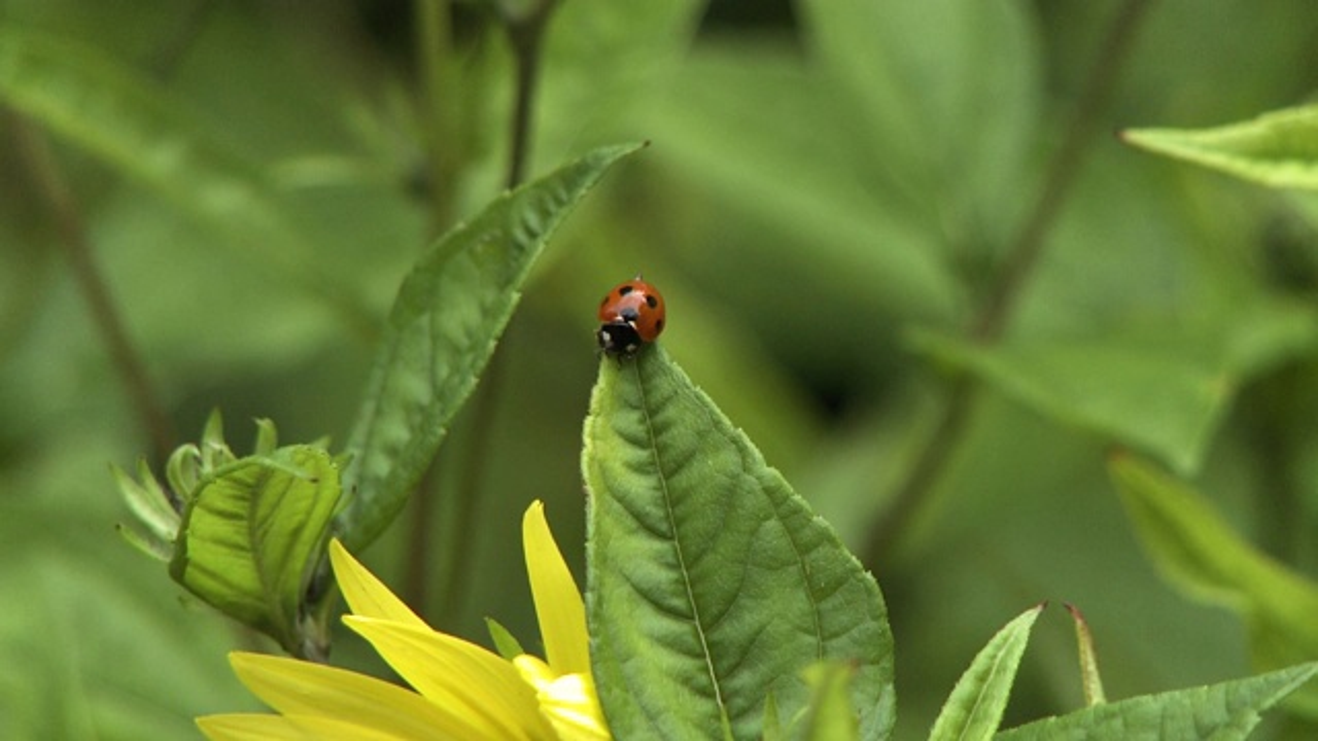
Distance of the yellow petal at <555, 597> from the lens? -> 23.5 cm
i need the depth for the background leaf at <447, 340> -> 25.5 cm
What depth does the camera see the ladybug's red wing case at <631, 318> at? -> 25.0 cm
